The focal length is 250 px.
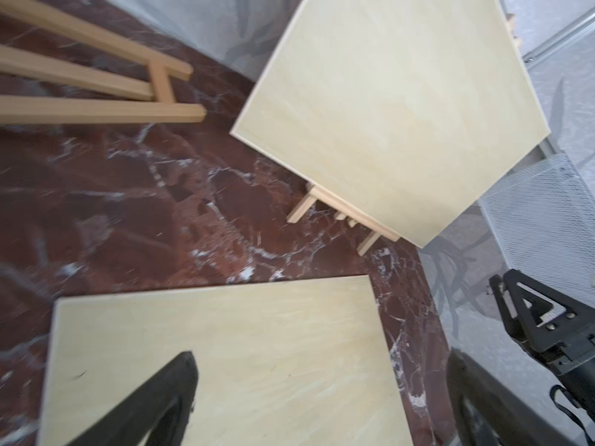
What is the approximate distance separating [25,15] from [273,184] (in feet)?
1.049

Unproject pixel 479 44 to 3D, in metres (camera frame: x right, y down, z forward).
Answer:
(0.231, -0.212, 0.296)

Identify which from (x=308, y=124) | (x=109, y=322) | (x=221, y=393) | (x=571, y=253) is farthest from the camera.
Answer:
(x=571, y=253)

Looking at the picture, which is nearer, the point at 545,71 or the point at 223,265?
the point at 223,265

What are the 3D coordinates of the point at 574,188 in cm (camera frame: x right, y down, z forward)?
(61.1, -7.2, 49.7)

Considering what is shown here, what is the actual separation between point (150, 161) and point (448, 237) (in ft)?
2.495

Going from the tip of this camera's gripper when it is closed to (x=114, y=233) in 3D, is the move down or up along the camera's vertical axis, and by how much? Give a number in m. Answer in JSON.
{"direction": "up", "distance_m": 0.039}

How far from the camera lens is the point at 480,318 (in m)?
0.638

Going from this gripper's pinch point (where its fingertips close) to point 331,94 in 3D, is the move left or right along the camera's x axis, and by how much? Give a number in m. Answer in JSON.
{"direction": "right", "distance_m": 0.034}

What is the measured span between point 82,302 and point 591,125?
938 millimetres

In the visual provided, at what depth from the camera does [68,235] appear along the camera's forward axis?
252mm

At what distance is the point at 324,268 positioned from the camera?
44.7 cm

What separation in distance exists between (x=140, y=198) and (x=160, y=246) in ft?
0.187

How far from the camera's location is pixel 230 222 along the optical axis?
363 millimetres

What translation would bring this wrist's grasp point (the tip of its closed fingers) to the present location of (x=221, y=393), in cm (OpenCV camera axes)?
(-8.7, 11.8, 17.7)

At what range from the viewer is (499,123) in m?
0.373

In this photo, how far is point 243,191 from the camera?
0.397 metres

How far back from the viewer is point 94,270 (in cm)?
25.5

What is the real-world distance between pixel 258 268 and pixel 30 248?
0.220m

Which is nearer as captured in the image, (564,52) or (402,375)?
(402,375)

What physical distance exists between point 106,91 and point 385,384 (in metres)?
0.567

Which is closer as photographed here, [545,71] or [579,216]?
[579,216]

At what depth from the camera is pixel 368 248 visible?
51.8 centimetres

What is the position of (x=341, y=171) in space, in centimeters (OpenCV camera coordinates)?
(6.9, -7.3, 37.4)

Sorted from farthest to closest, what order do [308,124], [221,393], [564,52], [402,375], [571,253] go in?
[564,52], [571,253], [402,375], [308,124], [221,393]

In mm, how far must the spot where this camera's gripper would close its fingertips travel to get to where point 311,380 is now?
287

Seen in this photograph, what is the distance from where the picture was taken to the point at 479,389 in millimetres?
70
